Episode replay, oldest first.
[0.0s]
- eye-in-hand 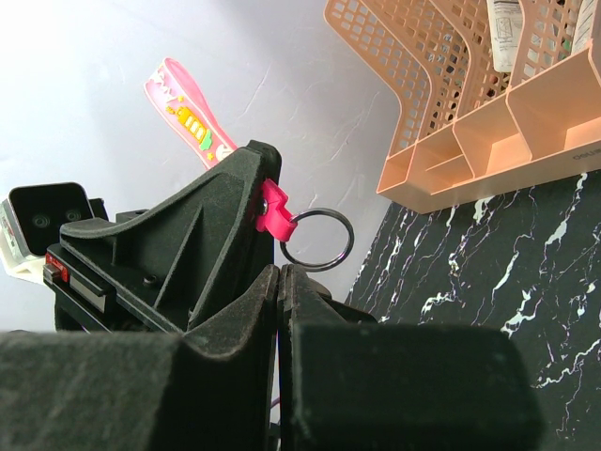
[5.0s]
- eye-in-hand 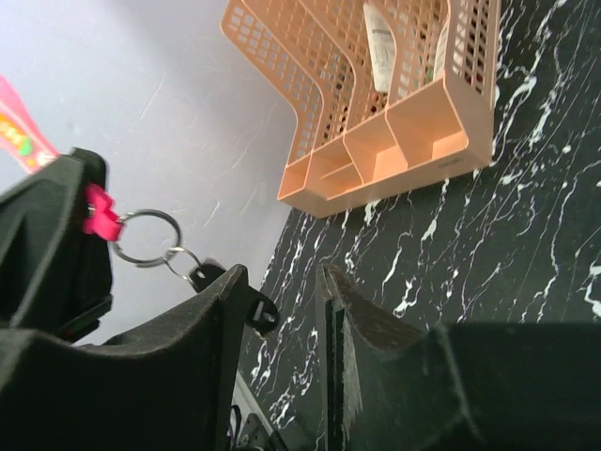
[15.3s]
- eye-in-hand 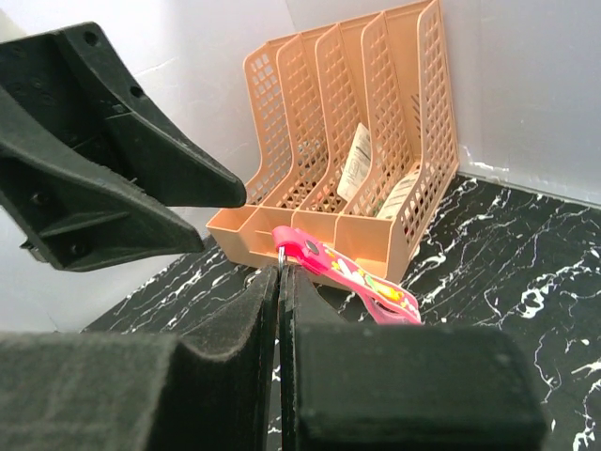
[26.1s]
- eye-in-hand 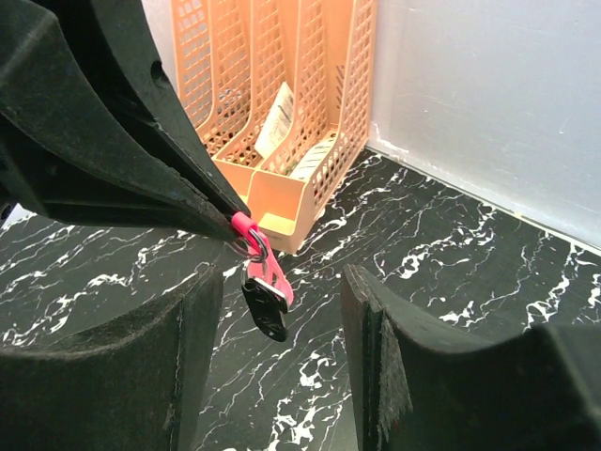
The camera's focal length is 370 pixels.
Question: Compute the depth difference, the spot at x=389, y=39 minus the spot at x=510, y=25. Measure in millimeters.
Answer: 128

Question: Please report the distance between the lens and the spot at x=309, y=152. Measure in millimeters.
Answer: 666

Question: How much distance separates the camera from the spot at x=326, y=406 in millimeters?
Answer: 388

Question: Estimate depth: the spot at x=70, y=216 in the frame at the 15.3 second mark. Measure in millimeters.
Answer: 178

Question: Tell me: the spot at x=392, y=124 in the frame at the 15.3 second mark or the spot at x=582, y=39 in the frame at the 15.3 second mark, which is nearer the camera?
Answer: spot at x=582, y=39 in the frame at the 15.3 second mark

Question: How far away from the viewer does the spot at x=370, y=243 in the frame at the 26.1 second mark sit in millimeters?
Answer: 536

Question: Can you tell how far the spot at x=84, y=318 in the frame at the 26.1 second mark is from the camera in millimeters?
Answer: 491

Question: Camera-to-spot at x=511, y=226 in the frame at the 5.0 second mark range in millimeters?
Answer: 352

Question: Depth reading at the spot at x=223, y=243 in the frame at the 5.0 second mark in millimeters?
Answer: 758

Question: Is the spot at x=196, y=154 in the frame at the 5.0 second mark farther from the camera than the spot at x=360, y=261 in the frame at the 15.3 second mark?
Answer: yes

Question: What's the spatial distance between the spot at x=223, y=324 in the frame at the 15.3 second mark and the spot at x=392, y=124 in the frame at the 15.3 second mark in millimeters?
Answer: 597

